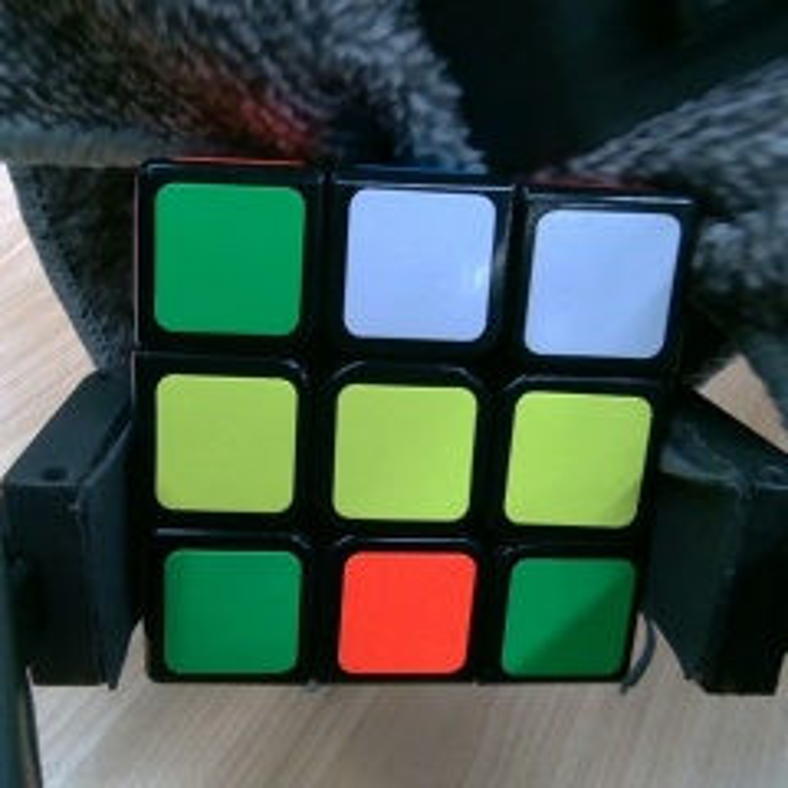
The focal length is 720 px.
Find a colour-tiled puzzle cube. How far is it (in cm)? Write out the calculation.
Position in the image: (412, 320)
Opposite edges: (137, 419), (662, 432)
Apparent size = √((662 - 137)² + (432 - 419)²) = 525 px
True size ≈ 6.1 cm
Distance = focal length × true size / apparent size = 720 × 6.1 / 525 = 8.4 cm
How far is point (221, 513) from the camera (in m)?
0.085
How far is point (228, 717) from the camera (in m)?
0.148
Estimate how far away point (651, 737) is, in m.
0.146
